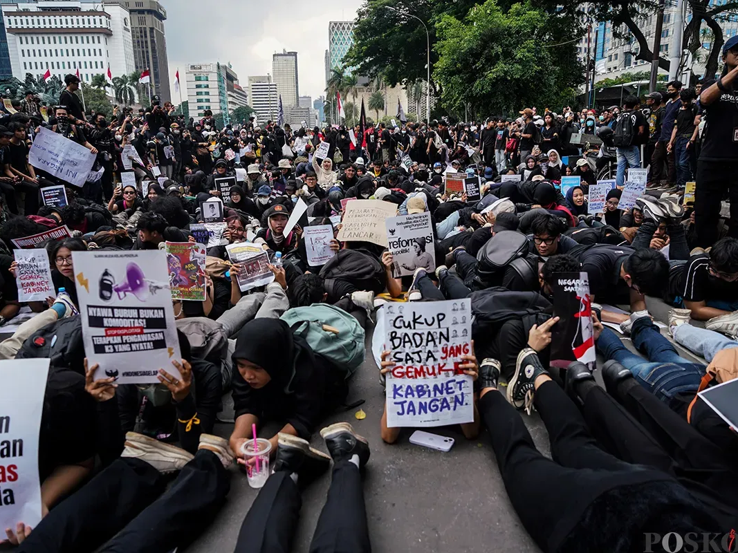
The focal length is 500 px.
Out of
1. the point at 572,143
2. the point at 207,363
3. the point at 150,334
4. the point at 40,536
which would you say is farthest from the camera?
the point at 572,143

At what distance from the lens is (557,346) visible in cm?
341

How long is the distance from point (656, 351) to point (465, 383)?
190 centimetres

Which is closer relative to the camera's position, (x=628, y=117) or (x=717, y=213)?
(x=717, y=213)

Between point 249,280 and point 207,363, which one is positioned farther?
point 249,280

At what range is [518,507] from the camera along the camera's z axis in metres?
2.50

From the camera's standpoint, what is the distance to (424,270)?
569cm

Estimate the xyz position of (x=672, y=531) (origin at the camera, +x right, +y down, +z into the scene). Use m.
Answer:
(1.08, 0.91, 1.80)

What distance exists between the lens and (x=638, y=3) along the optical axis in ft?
76.4

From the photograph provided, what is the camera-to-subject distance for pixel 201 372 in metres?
3.40

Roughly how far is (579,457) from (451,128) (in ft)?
77.1

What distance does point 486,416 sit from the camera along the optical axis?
307 centimetres

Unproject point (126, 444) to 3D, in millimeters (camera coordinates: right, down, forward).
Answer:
(-1409, 973, 2905)

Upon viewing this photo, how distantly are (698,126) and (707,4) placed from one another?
17.4m

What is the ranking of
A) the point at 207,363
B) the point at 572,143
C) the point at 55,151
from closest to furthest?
the point at 207,363 → the point at 55,151 → the point at 572,143

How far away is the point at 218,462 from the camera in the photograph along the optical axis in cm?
283

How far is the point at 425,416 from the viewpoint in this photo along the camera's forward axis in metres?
3.08

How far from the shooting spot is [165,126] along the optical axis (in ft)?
53.1

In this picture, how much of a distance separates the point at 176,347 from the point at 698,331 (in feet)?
13.5

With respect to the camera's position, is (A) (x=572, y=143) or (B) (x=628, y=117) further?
(A) (x=572, y=143)

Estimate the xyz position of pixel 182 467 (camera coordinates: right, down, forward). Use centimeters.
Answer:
(-105, 108, 284)

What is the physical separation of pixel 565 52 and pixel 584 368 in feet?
98.4

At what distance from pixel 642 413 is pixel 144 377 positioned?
2.82 metres
